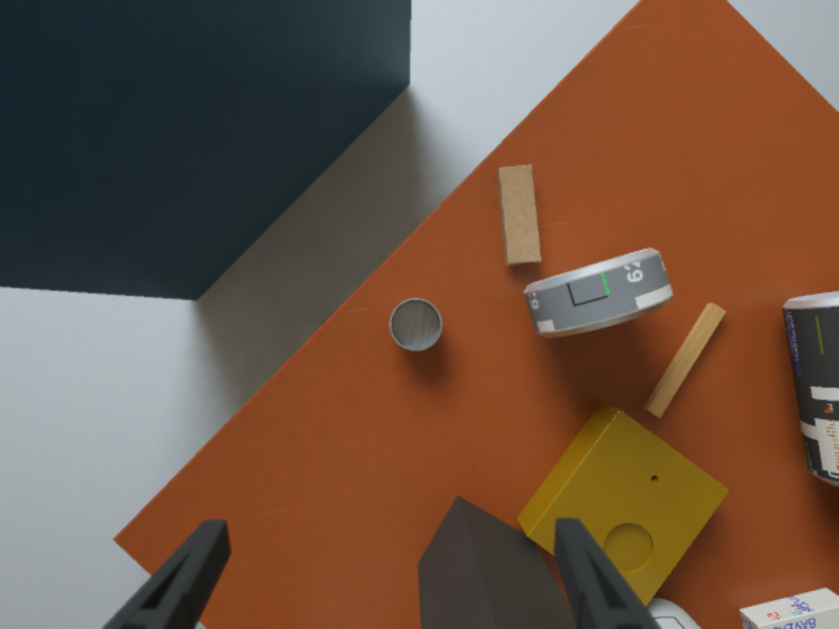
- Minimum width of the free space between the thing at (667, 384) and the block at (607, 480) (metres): 0.013 m
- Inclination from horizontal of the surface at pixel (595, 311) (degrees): 23°
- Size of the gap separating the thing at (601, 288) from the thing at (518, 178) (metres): 0.013 m
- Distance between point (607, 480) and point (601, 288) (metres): 0.136 m
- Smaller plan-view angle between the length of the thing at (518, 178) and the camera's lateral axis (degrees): 84°
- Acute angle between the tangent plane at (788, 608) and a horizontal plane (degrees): 90°
